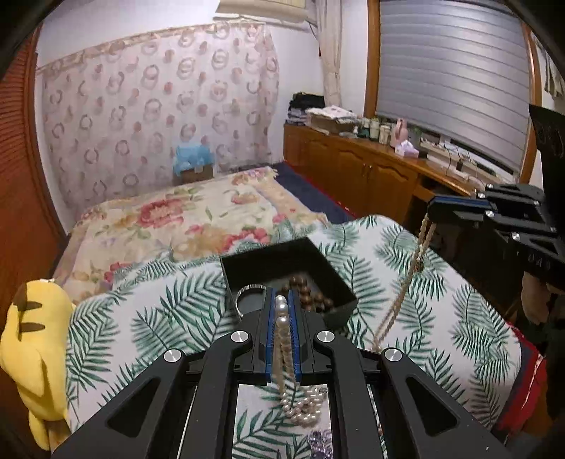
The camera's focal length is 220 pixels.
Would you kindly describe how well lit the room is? The room is brightly lit, so most objects are easy to see.
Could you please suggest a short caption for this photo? Robot gripper over a leaf-print cloth
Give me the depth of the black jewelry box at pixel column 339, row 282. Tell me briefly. 253 millimetres or so.
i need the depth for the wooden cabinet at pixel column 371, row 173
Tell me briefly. Maybe 1386 millimetres.
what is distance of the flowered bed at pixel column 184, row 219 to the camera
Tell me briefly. 959 millimetres.
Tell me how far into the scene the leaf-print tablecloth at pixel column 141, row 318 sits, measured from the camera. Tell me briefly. Around 244 millimetres.
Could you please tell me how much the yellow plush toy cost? I'm sorry, but the photo can't tell me what the toy cost.
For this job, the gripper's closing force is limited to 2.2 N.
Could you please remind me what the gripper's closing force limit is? 2.2 N
